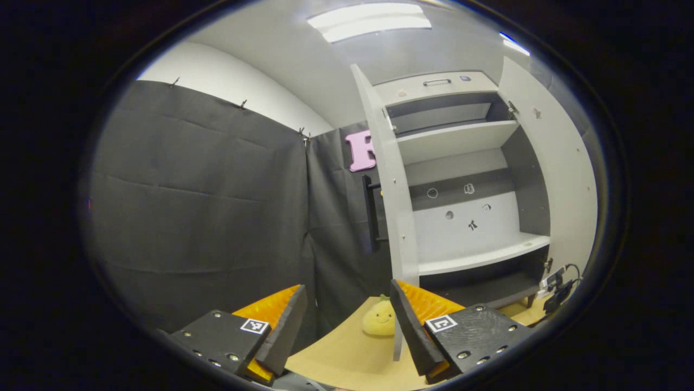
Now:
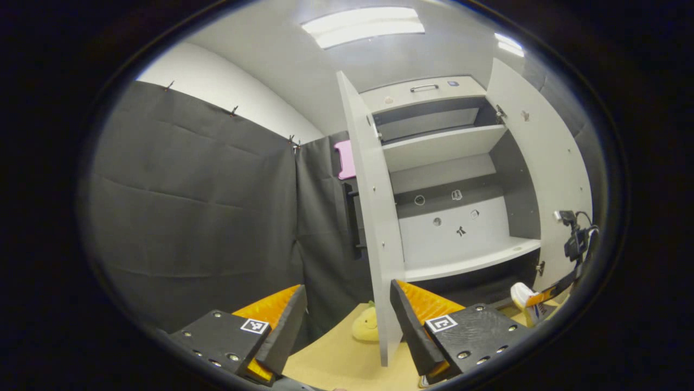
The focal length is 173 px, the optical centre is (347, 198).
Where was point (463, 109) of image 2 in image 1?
[475, 104]
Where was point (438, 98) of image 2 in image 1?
[451, 92]
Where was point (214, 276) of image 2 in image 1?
[224, 270]
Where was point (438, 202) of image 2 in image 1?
[450, 196]
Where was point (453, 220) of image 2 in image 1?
[465, 214]
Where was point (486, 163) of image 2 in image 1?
[497, 157]
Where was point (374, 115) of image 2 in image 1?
[387, 108]
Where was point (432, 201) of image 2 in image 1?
[445, 194]
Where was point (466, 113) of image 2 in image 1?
[478, 107]
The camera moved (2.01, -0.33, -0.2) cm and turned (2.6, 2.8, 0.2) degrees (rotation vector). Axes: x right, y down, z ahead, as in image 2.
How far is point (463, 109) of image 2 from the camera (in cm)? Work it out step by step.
Match in image 1: (475, 104)
Lens distortion: too large to triangulate
Depth: about 51.1 cm
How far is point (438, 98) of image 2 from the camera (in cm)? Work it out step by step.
Match in image 1: (451, 92)
Lens distortion: too large to triangulate
Depth: about 48.8 cm
